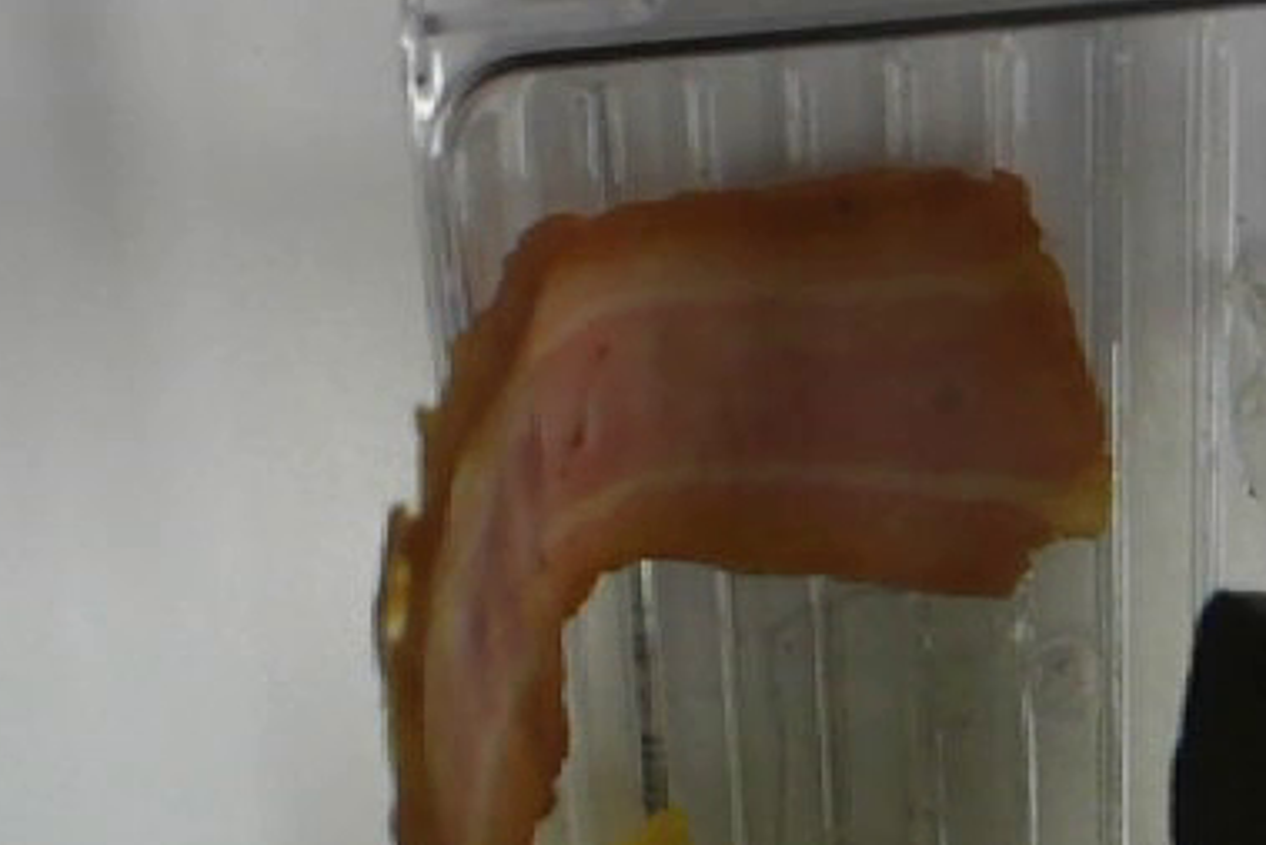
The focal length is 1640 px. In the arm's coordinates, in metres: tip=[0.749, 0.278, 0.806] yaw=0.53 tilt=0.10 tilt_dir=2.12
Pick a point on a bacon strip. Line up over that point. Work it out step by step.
Bacon strip: at (826, 375)
Spot straight below the gripper: (524, 616)
Gap right in the picture ≈ 0.034 m
Gap up in the picture ≈ 0.005 m
Picture right, in the arm's axes = (cos(yaw), sin(yaw)) = (cos(0.53), sin(0.53)) = (0.863, 0.506)
Picture up, in the arm's axes = (-sin(yaw), cos(yaw)) = (-0.506, 0.863)
Move = gap right × picture right + gap up × picture up = 0.034 × (0.863, 0.506) + 0.005 × (-0.506, 0.863) = (0.027, 0.022) m
Goal = tip + move = (0.749, 0.278) + (0.027, 0.022) = (0.776, 0.300) m
Distance to move = √(0.027² + 0.022²) = 0.035 m
Lined up before moving (within 0.02 m)? 0.035 ≥ 0.02, so no
